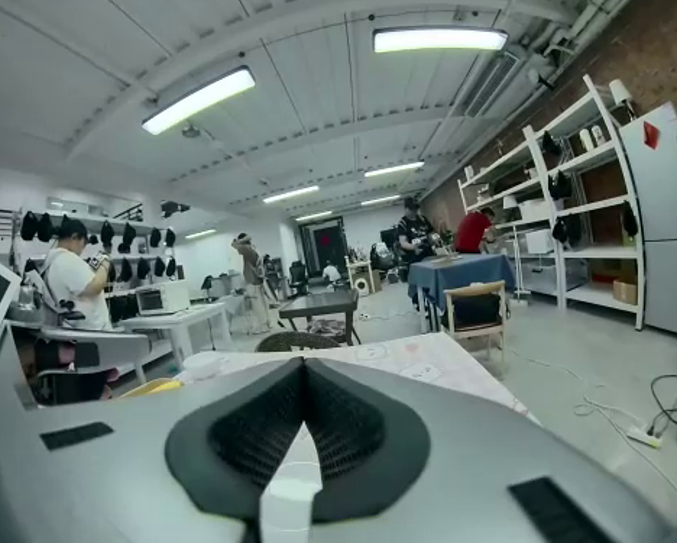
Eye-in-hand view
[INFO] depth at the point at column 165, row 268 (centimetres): 237
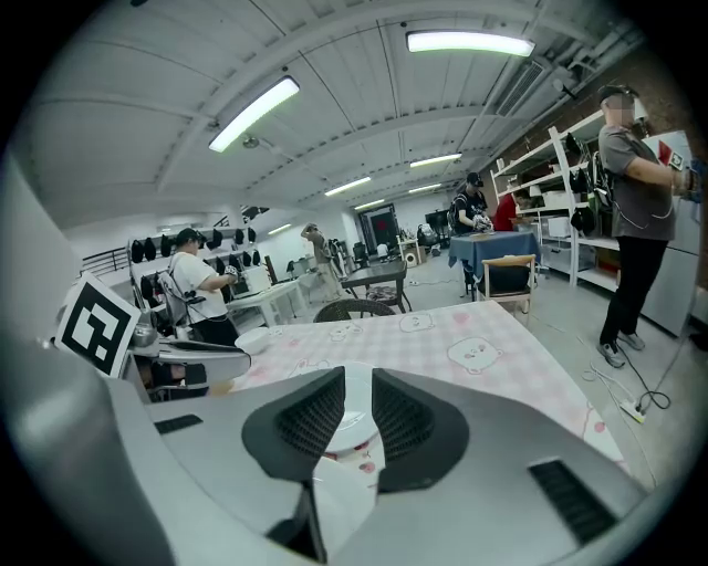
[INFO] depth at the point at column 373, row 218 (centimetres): 521
